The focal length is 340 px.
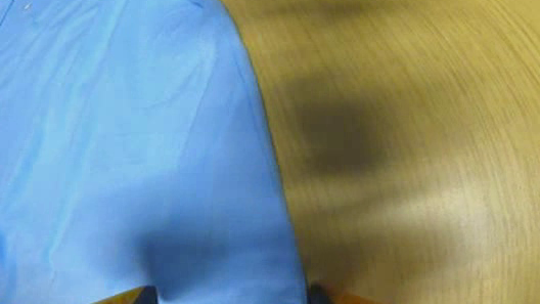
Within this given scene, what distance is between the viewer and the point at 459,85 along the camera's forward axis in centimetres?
15.6

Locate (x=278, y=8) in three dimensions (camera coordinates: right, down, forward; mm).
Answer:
(8, -102, 187)

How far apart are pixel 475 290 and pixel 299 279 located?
10.3 cm

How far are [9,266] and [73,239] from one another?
105 millimetres

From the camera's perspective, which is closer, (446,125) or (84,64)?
(446,125)

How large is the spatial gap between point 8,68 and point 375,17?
33.3 cm

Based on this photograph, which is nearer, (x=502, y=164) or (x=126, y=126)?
(x=502, y=164)

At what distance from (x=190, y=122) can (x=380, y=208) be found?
0.120m

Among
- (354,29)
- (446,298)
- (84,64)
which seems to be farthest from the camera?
(84,64)

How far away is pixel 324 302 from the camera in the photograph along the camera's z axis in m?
0.136

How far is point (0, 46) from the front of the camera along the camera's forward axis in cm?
25.4

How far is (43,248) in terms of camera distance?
0.199m

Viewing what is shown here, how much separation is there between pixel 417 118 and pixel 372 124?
2.5 centimetres

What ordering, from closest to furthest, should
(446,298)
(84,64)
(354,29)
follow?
(446,298)
(354,29)
(84,64)

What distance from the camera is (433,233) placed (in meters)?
0.151

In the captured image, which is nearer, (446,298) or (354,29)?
(446,298)

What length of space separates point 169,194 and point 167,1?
15.7 centimetres

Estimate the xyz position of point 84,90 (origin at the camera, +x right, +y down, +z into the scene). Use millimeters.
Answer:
(-137, -54, 210)

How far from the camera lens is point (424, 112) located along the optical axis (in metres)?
0.160

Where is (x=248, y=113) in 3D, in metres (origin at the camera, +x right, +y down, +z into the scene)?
(-0.012, -0.025, 0.180)

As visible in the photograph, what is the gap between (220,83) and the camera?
0.610 feet

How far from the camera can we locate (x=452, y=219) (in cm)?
15.0

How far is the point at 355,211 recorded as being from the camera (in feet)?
0.537
